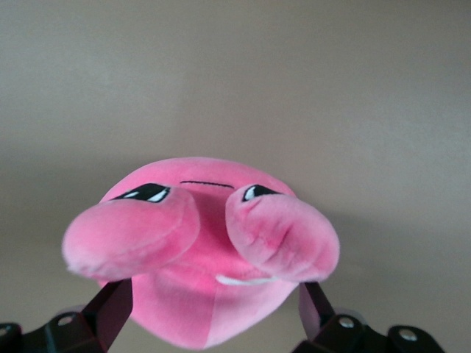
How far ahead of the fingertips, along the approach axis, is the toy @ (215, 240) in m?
~0.039 m

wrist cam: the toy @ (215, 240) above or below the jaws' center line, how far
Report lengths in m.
up 0.011 m

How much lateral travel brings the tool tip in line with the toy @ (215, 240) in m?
left 0.004 m

